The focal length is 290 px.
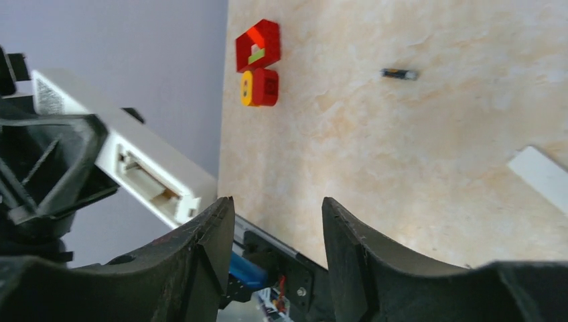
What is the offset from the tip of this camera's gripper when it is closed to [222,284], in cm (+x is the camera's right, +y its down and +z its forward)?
(-2.0, 2.8, -3.5)

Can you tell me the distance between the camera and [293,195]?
18.96 inches

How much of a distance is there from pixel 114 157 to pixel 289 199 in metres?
0.345

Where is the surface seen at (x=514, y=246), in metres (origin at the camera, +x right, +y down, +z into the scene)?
(0.202, 0.073, 0.251)

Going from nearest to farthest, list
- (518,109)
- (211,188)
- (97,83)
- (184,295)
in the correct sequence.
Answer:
1. (184,295)
2. (211,188)
3. (518,109)
4. (97,83)

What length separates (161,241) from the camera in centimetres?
8.9

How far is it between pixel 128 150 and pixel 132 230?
22.89 inches

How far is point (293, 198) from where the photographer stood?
1.587 feet

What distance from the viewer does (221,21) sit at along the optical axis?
0.694 metres

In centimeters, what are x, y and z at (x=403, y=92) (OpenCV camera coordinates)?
(13.6, -8.0, 32.8)

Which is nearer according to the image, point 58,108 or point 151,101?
point 58,108

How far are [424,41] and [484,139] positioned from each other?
12.1 centimetres

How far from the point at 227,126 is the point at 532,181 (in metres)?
0.545

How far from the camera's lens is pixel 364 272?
71 mm

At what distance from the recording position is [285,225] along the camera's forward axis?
50.1 cm

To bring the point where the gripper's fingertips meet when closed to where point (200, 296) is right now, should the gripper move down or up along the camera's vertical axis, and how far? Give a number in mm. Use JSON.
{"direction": "down", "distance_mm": 19}

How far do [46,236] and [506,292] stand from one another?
13.80 inches

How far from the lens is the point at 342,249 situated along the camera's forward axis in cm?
9.6

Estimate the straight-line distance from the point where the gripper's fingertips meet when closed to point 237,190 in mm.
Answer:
490

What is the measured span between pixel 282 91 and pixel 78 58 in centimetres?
39.6

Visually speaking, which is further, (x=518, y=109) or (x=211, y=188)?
(x=518, y=109)

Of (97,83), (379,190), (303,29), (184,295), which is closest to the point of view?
(184,295)

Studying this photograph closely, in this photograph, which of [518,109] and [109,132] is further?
[518,109]

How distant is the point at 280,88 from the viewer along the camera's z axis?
50.2 cm

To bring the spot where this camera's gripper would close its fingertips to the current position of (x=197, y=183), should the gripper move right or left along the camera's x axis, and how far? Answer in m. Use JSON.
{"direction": "left", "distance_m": 0.042}

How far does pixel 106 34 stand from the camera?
0.562m

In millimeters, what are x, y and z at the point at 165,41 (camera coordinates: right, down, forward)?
(-259, -265, 628)
